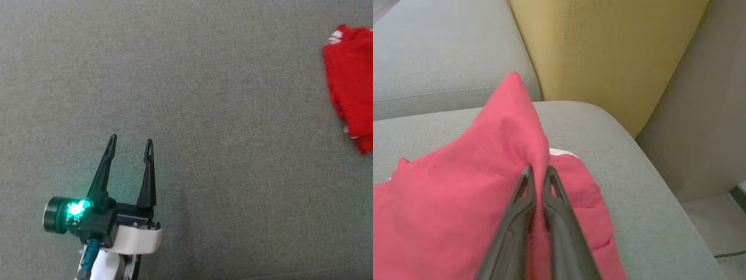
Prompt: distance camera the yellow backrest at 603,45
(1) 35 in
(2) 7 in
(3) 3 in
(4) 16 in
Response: 4

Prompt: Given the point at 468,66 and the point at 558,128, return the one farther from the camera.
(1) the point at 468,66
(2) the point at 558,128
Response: 1

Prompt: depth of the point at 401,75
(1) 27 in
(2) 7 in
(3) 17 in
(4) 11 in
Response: 3

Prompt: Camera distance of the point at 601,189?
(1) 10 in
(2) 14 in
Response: 1

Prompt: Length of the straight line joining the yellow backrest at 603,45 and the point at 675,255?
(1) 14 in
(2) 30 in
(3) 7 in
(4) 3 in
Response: 1

